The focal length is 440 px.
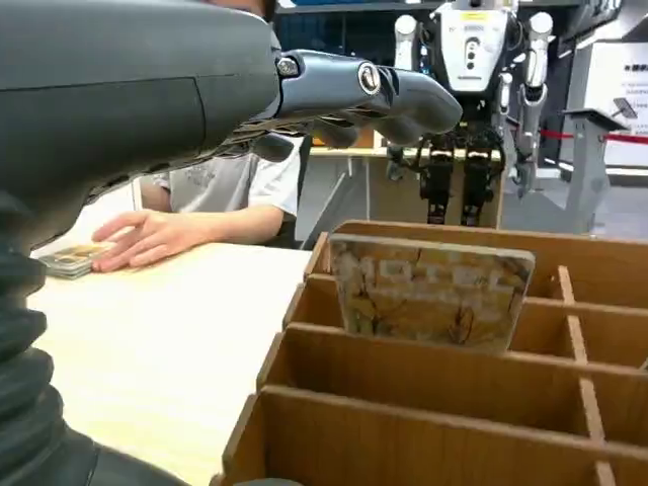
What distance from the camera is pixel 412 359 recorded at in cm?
13.4

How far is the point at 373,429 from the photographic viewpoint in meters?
0.119

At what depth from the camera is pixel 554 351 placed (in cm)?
14.1

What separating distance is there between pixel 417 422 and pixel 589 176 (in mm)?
3095

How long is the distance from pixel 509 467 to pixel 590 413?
25mm

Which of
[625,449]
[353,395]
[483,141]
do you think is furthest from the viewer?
[483,141]

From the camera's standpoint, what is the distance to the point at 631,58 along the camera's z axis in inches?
145.14

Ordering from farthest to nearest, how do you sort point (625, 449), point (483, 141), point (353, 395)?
point (483, 141) → point (353, 395) → point (625, 449)

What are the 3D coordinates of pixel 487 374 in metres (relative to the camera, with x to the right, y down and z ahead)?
(0.049, 0.039, 0.129)

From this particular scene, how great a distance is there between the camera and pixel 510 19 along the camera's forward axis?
64.76 inches

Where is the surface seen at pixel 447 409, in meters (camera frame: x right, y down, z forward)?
(0.038, 0.052, 0.135)

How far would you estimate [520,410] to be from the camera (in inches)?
5.05

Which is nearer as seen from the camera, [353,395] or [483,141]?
[353,395]

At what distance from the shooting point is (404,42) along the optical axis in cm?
178.2

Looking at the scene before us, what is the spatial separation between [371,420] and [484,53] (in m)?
1.813

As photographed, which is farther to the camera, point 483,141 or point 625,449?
point 483,141

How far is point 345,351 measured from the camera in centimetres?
14.1

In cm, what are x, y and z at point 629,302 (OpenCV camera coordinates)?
(11.1, 2.1, 15.5)

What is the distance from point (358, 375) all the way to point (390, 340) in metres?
0.016

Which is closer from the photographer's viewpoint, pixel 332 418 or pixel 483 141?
pixel 332 418

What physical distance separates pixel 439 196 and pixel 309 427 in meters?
1.880

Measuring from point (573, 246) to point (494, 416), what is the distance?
69 mm

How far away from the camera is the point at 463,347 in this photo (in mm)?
130
